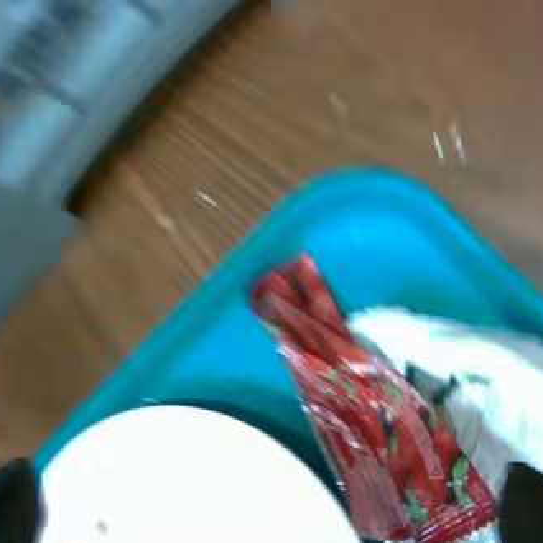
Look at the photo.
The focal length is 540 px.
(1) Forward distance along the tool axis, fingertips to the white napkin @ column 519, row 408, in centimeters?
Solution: 8.3 cm
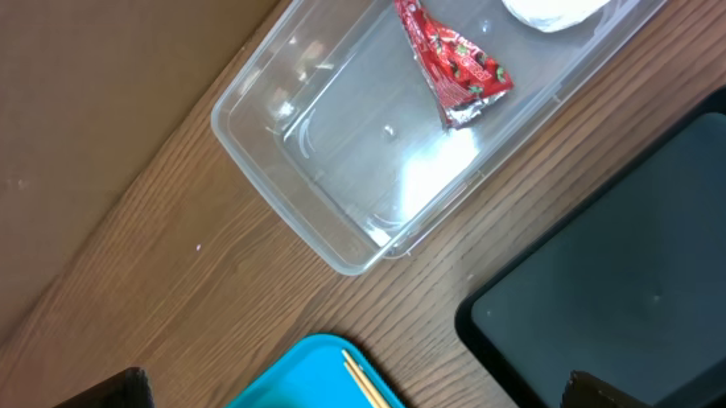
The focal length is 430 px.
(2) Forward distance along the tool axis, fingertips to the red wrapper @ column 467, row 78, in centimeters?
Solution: 31.8 cm
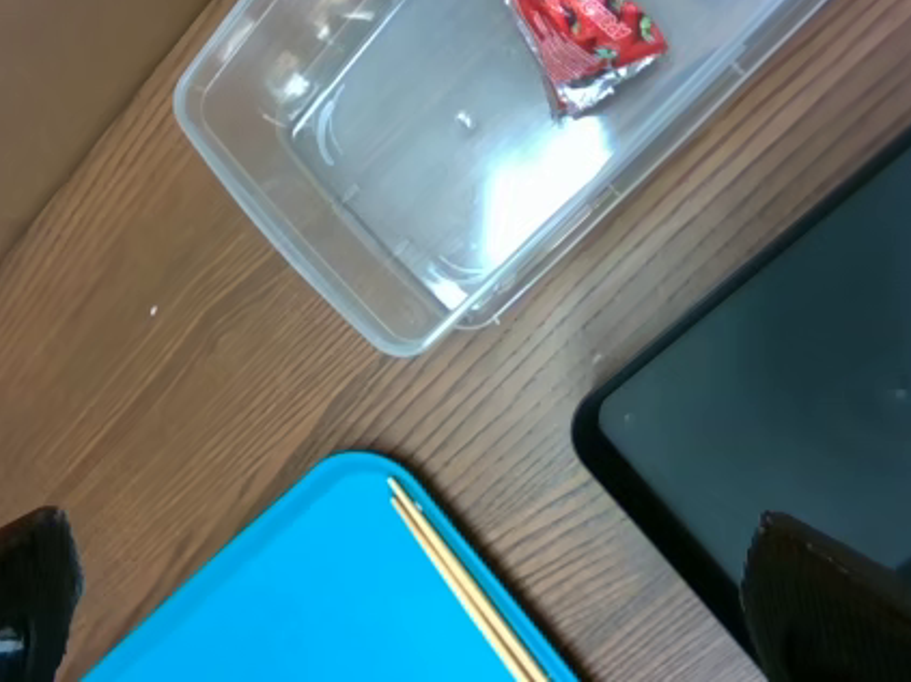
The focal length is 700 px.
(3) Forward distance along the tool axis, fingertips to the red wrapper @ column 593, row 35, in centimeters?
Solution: 31.9 cm
